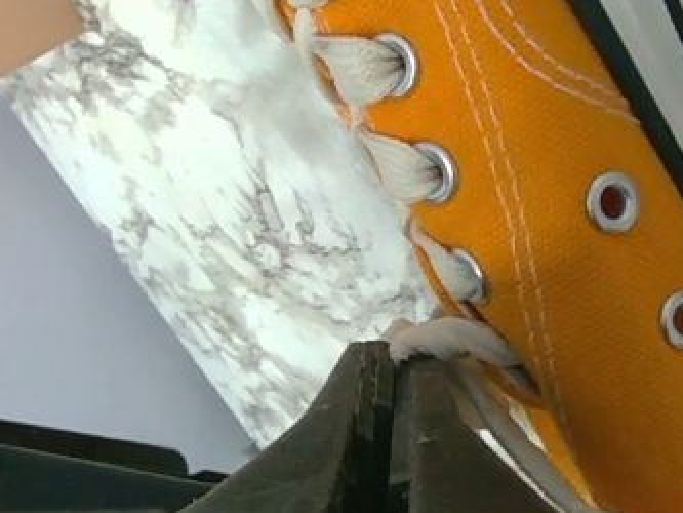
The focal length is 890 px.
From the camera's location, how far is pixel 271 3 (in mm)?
153

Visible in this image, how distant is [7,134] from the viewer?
0.744 m

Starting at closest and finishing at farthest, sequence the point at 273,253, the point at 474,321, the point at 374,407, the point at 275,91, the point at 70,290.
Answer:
the point at 374,407 < the point at 474,321 < the point at 275,91 < the point at 273,253 < the point at 70,290

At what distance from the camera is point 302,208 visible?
338 mm

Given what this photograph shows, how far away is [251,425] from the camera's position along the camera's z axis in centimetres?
73.4

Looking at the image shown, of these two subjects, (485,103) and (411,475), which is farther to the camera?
(485,103)

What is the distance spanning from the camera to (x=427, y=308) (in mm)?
303

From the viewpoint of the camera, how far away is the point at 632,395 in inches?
4.80

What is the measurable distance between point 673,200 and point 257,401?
54.3cm

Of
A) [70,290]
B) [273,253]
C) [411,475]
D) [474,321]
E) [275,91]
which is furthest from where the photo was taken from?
[70,290]

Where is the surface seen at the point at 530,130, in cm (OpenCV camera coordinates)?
(2.6, -1.7, 11.9)

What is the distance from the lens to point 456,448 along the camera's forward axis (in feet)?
0.314

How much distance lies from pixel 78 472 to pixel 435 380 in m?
0.064

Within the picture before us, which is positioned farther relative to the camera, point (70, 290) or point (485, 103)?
point (70, 290)

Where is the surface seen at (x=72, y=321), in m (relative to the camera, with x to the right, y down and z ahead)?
(-0.219, 0.053, 0.761)

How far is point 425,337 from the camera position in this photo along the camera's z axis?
0.138 meters

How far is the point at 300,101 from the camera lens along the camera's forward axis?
0.282m

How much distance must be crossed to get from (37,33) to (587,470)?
351 mm

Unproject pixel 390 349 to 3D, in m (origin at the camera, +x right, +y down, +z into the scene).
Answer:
(0.008, 0.014, 0.138)

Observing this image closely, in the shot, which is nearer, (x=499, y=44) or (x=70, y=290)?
(x=499, y=44)

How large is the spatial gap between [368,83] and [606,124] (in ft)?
0.115

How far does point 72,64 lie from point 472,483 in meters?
0.432

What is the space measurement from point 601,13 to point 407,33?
0.028m
